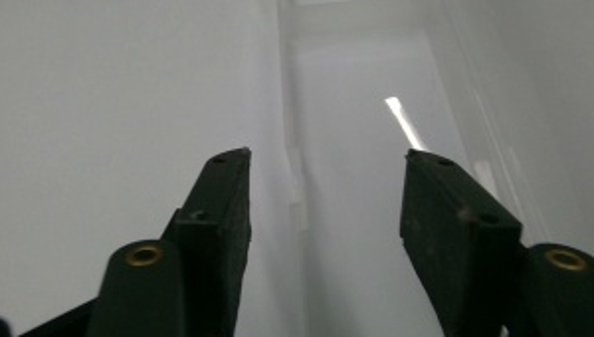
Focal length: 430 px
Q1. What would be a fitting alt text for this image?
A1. Black gripper above a pale, empty-looking container

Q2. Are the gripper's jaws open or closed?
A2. Open, with a gap between them

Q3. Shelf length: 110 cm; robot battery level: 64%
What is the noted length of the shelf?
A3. 110 cm

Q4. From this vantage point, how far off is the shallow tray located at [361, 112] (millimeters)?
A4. 183 millimetres

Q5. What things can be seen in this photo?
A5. Two black gripper fingers and a pale, see-through or white tray-like container on a plain light surface.

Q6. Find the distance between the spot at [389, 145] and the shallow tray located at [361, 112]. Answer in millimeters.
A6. 20 millimetres

